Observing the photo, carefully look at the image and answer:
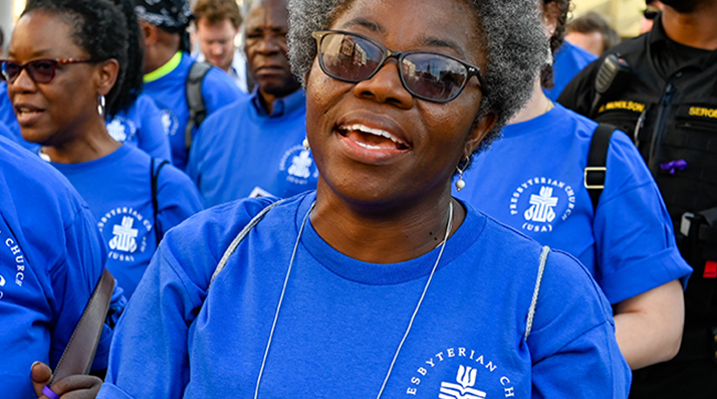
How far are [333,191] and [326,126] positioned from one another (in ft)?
0.33

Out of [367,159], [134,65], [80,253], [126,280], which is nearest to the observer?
[367,159]

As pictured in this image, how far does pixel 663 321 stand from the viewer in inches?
102

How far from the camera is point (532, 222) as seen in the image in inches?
103

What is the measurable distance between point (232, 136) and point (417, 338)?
3.07 m

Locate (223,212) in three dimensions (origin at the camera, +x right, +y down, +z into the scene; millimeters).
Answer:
(-228, 22, 1807)

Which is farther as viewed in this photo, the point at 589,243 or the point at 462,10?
the point at 589,243

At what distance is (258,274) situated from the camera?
5.53ft

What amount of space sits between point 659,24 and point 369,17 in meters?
2.32

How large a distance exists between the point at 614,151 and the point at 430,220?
111 cm

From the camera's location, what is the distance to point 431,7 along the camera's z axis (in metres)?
1.67

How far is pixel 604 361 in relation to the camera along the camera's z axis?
162 cm

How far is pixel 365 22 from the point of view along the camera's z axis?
167 cm

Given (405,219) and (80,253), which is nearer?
(405,219)

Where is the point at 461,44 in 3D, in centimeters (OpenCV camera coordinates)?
(16, -24, 168)

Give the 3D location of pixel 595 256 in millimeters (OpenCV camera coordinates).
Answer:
(580, 141, 2641)

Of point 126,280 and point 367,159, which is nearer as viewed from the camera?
point 367,159

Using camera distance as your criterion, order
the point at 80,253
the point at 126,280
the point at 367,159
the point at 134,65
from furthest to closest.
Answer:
the point at 134,65 → the point at 126,280 → the point at 80,253 → the point at 367,159

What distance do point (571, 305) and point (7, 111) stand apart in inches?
138

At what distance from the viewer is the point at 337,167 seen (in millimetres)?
1632

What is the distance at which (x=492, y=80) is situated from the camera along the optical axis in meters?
1.73

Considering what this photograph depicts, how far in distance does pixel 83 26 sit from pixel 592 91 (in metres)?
1.77

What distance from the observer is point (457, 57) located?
1.66 metres
